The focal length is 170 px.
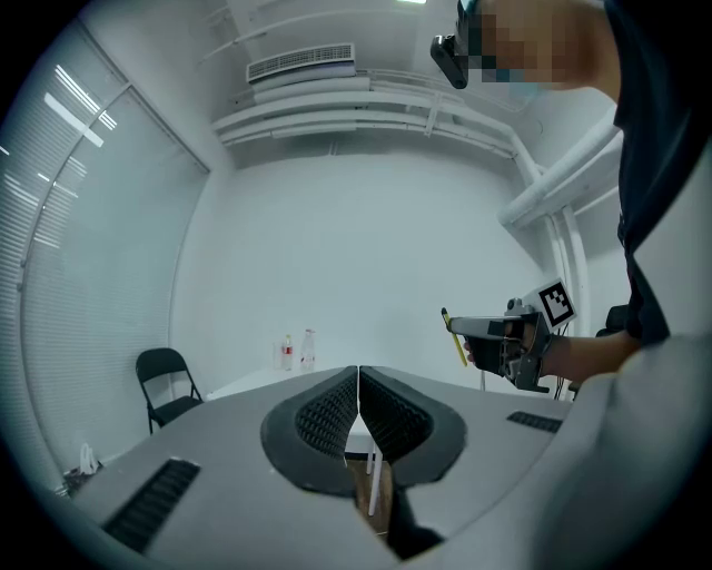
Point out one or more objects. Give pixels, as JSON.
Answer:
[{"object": "knife", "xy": [456, 340]}]

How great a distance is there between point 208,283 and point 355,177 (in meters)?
1.66

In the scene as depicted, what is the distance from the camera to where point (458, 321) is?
9.31 inches

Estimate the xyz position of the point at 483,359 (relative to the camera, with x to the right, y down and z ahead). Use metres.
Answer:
(0.215, 0.129, 0.233)

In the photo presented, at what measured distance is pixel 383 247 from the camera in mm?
1260

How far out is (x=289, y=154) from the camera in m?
1.52

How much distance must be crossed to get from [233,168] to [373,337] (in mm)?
2338

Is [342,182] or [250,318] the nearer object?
[250,318]

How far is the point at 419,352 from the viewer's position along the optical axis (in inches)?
43.29

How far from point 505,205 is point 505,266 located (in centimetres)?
75.5

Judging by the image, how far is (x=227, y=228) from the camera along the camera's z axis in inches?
52.59

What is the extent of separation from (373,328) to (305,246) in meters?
0.81

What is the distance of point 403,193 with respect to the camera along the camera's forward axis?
4.503 feet

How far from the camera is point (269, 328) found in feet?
3.73

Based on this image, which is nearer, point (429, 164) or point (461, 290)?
point (461, 290)

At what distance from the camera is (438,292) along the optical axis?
1.19 m

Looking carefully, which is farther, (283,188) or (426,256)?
(283,188)

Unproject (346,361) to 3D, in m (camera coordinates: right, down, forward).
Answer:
(-0.074, 0.535, 1.094)
